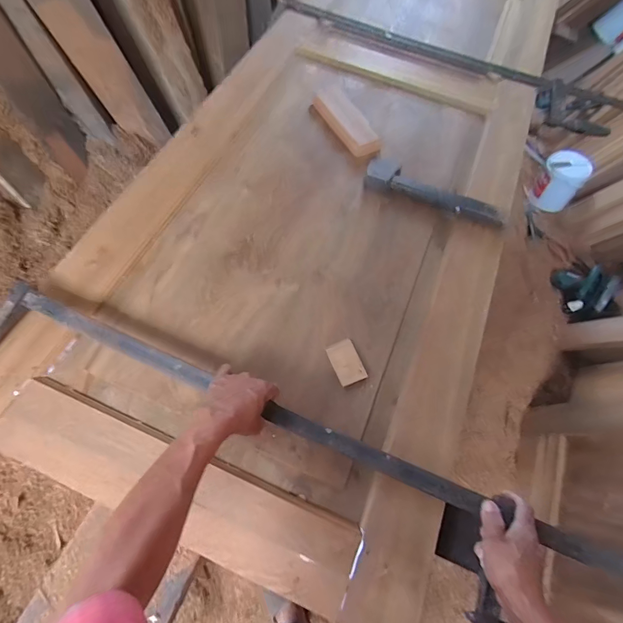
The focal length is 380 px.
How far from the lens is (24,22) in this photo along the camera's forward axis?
849 millimetres

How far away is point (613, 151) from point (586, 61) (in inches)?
25.67

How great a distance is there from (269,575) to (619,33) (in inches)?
89.27

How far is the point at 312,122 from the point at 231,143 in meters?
0.211

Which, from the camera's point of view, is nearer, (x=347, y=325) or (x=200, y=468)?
(x=200, y=468)

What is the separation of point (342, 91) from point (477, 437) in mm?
1183

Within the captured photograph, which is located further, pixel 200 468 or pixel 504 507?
pixel 504 507

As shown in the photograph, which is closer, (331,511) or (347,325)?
(331,511)

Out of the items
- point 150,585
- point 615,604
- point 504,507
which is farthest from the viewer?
point 615,604

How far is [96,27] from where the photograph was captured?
913mm

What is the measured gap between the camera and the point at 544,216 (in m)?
1.615

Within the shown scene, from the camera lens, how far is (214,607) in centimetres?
109.3

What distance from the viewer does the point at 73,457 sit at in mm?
583

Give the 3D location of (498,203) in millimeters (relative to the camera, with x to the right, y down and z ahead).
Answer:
(422, -245, 863)

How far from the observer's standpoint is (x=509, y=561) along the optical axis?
0.468 metres

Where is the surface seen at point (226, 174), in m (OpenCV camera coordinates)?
(-0.192, -0.311, 0.866)

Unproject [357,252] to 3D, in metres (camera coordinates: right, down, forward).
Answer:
(0.098, -0.124, 0.806)

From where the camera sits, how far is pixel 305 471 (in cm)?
60.3

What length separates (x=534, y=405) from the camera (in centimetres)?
140.0

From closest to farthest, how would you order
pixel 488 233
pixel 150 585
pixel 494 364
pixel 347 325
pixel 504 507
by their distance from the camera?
pixel 150 585
pixel 504 507
pixel 347 325
pixel 488 233
pixel 494 364

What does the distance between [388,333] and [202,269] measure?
15.09 inches

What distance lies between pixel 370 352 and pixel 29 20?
3.422ft

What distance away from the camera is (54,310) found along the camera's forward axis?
0.639 m
